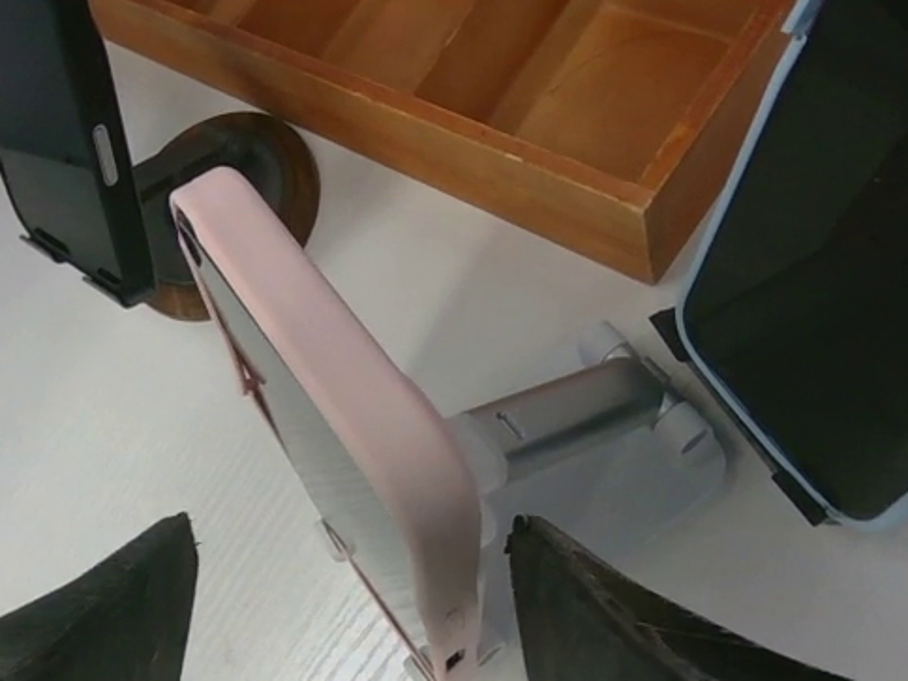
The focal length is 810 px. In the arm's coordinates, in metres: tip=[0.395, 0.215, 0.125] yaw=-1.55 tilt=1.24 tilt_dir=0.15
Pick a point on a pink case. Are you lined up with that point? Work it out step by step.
Pink case: pixel (338, 421)
Spot straight below the gripper: (484, 604)
Gap right in the image ≈ 0.017 m (measured in the arm's xy plane; from this camera angle, the point appears left of the landing spot)
Gap up in the image ≈ 0.004 m
Image right, in the arm's axes = (cos(yaw), sin(yaw)) = (cos(-1.55), sin(-1.55)) = (0.021, -1.000)
Image up, in the arm's axes = (-sin(yaw), cos(yaw)) = (1.000, 0.021)
Move = gap right × image right + gap up × image up = 0.017 × (0.021, -1.000) + 0.004 × (1.000, 0.021) = (0.004, -0.017) m
Target = tip + move = (0.395, 0.215) + (0.004, -0.017) = (0.399, 0.198) m
Distance to move = √(0.004² + (-0.017)²) = 0.017 m
Lined up (within 0.02 m)? 0.017 < 0.02, so yes
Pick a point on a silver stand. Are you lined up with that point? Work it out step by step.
Silver stand: pixel (584, 421)
Spot straight below the gripper: (484, 604)
Gap right in the image ≈ 0.038 m
Gap up in the image ≈ 0.039 m
Image right, in the arm's axes = (cos(yaw), sin(yaw)) = (cos(-1.55), sin(-1.55)) = (0.021, -1.000)
Image up, in the arm's axes = (-sin(yaw), cos(yaw)) = (1.000, 0.021)
Move = gap right × image right + gap up × image up = 0.038 × (0.021, -1.000) + 0.039 × (1.000, 0.021) = (0.040, -0.037) m
Target = tip + move = (0.395, 0.215) + (0.040, -0.037) = (0.435, 0.178) m
Distance to move = √(0.040² + (-0.037)²) = 0.054 m
Lined up (within 0.02 m)? 0.054 ≥ 0.02, so no
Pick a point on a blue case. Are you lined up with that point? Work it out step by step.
Blue case: pixel (903, 235)
Spot straight below the gripper: (484, 604)
Gap right in the image ≈ 0.101 m
Gap up in the image ≈ 0.050 m
Image right, in the arm's axes = (cos(yaw), sin(yaw)) = (cos(-1.55), sin(-1.55)) = (0.021, -1.000)
Image up, in the arm's axes = (-sin(yaw), cos(yaw)) = (1.000, 0.021)
Move = gap right × image right + gap up × image up = 0.101 × (0.021, -1.000) + 0.050 × (1.000, 0.021) = (0.052, -0.100) m
Target = tip + move = (0.395, 0.215) + (0.052, -0.100) = (0.447, 0.115) m
Distance to move = √(0.052² + (-0.100)²) = 0.113 m
Lined up (within 0.02 m)? 0.113 ≥ 0.02, so no
